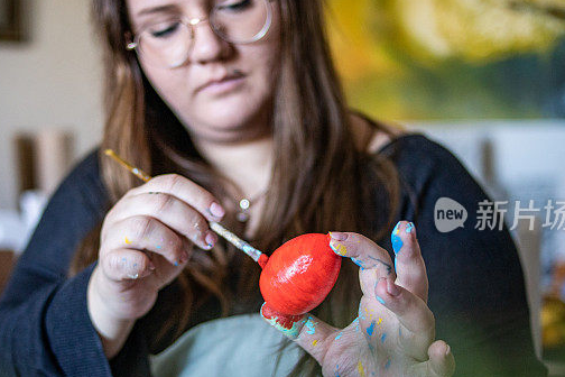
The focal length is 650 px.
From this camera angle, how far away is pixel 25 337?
0.52 meters

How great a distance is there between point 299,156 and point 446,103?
5.98ft

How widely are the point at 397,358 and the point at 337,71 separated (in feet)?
1.00

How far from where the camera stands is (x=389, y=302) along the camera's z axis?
0.29 meters

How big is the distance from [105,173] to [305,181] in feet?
0.68

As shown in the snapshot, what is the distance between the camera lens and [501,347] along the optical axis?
0.43 meters

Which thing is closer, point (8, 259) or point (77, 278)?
point (77, 278)

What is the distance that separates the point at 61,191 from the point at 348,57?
67.5 inches

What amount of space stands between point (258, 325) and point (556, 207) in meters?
0.19

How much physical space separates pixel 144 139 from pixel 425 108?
1.86 meters

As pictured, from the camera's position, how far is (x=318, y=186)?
1.53 feet

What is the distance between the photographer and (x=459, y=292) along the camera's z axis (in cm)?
41

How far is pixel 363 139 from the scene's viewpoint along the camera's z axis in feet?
1.75

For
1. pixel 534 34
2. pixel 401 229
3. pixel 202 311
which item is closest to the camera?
pixel 401 229

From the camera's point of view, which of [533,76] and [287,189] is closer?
[287,189]

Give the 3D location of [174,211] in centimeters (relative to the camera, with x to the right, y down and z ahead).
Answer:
(-6, 1, 36)

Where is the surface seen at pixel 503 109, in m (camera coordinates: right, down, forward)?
(0.68, -0.24, 2.10)

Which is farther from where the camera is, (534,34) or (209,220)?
(534,34)

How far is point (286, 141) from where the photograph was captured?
0.48m

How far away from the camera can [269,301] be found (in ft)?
1.10

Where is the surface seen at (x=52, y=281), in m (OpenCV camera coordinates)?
(-0.22, 0.09, 0.60)

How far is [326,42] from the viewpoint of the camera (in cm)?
55

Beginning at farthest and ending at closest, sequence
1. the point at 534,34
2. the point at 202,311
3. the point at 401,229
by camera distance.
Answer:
the point at 534,34
the point at 202,311
the point at 401,229
